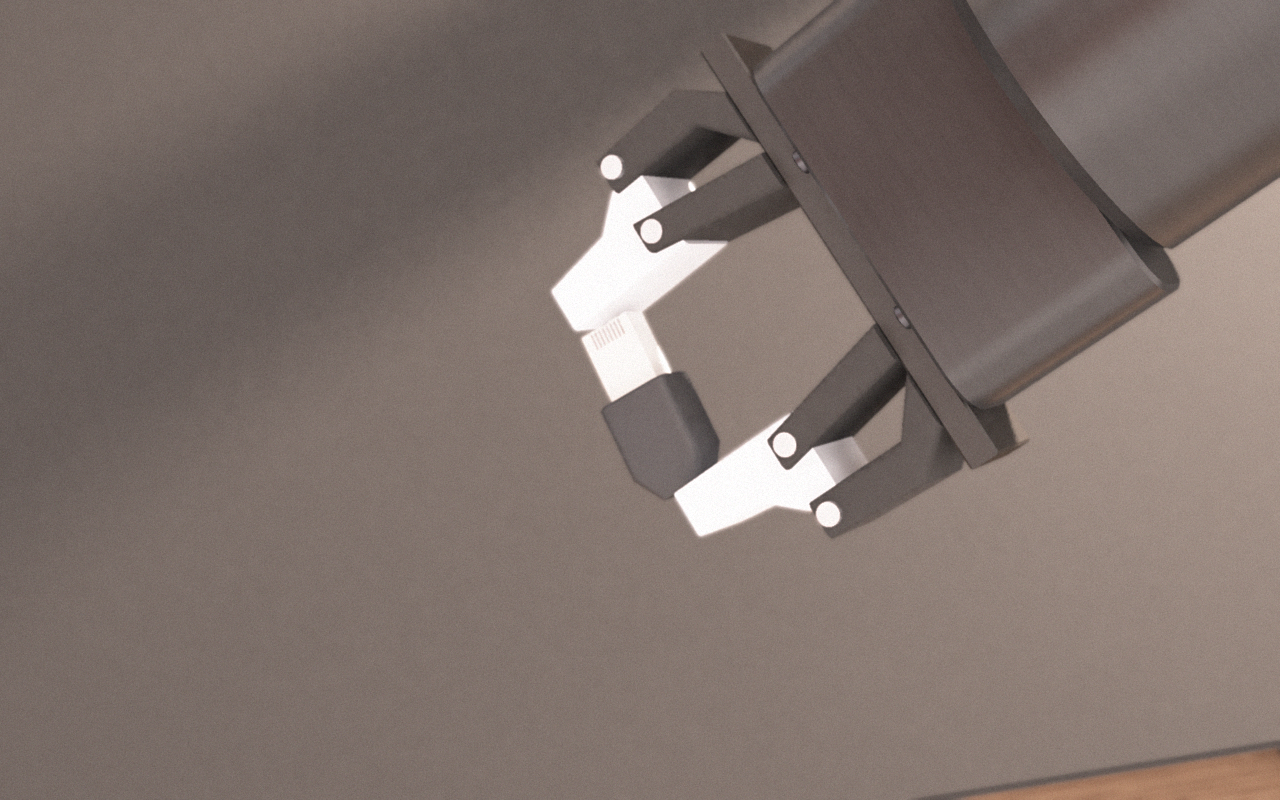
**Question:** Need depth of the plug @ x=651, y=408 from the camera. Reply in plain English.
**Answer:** Roughly 31.2 centimeters from the viewpoint.

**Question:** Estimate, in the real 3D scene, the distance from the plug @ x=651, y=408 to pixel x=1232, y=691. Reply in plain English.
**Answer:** Estimated: 26.0 centimeters.

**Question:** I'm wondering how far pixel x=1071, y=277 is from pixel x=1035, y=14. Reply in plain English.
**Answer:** About 4.4 centimeters.

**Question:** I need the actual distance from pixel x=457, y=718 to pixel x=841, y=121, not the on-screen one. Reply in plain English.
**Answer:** My estimate is 26.2 centimeters.

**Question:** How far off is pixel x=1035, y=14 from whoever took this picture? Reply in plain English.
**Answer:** I'd say 24.6 centimeters.

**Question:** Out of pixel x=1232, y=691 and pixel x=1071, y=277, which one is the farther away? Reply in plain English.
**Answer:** The more distant is pixel x=1232, y=691.

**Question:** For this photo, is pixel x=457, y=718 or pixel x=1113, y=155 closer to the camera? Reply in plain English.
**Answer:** Going with pixel x=1113, y=155.

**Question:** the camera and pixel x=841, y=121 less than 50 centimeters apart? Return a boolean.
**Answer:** true

